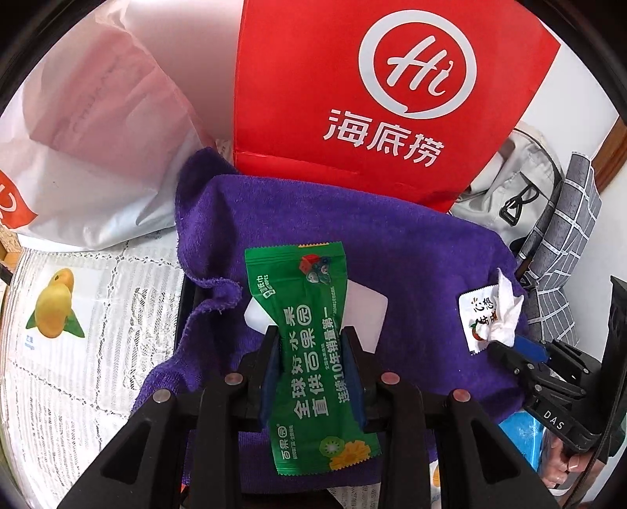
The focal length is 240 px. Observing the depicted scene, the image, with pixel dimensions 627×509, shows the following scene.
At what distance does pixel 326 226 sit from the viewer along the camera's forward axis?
196mm

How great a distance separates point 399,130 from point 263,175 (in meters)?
0.113

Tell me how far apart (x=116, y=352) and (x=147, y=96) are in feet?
0.562

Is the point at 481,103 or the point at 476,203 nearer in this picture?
the point at 481,103

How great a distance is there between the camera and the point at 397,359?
0.168 metres

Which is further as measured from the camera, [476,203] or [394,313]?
[476,203]

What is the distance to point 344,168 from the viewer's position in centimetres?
17.9

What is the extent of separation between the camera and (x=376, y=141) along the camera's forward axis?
0.155 m

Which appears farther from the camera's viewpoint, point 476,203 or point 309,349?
point 476,203

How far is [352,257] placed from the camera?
0.650ft

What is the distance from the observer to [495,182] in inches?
8.00

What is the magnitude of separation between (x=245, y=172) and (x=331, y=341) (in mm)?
148

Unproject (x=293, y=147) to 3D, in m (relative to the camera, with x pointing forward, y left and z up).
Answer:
(0.162, 0.012, 0.093)

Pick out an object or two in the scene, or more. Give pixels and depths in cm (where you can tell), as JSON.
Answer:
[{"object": "green plastic snack packet", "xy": [310, 352], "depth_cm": 11.0}, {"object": "purple terry towel", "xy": [392, 243], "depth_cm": 21.3}, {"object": "white logo", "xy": [377, 93], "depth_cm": 12.0}, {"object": "white plastic bag", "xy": [98, 157]}]

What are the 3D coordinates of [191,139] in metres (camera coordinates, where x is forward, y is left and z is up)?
(0.148, 0.091, 0.102)

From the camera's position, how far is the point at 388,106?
12.8cm

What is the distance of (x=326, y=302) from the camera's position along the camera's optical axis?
0.122 meters

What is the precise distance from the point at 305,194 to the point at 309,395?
145mm
